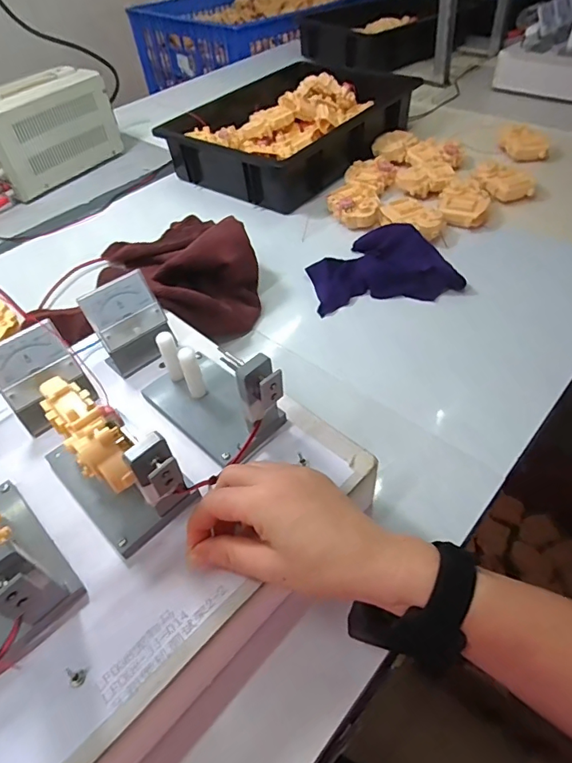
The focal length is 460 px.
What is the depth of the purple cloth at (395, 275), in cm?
62.2
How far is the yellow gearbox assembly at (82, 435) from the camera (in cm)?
32.1
